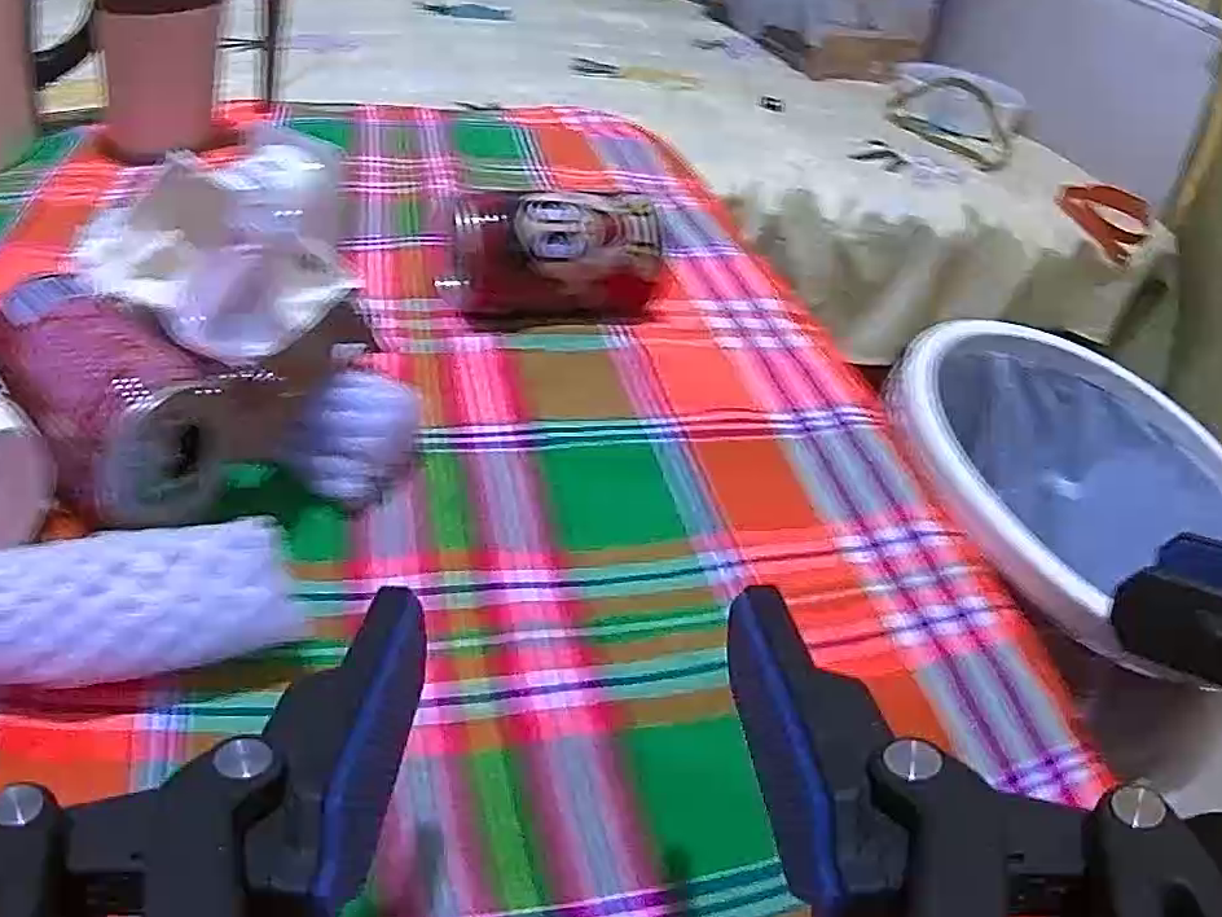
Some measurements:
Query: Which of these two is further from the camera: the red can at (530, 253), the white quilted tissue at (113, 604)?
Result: red can
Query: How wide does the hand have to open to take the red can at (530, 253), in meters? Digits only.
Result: 0.050
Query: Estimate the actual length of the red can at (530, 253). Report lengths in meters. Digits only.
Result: 0.085
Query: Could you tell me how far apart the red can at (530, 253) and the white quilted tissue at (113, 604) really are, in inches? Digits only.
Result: 7.9
